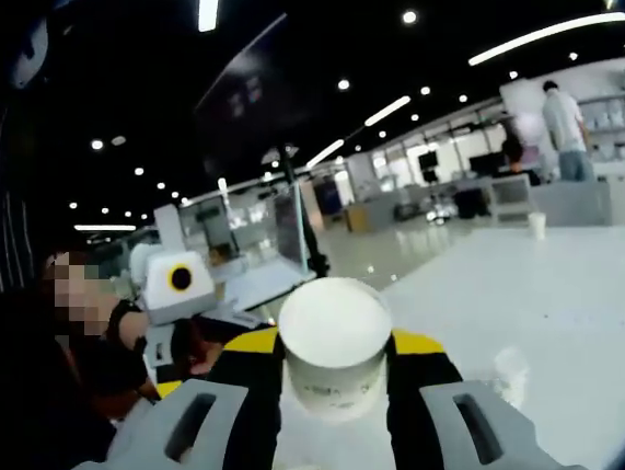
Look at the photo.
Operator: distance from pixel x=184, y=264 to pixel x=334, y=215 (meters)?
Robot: 5.517 m
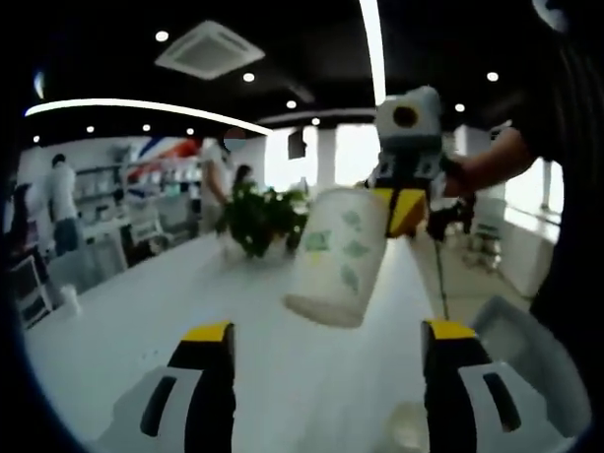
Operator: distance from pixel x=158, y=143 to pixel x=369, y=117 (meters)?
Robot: 5.324 m
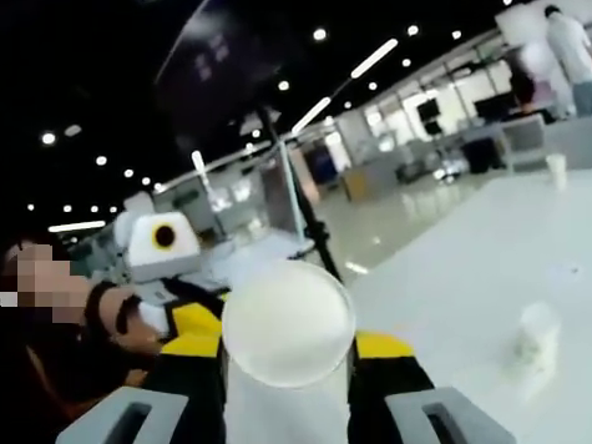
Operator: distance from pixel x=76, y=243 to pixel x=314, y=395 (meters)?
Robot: 6.569 m
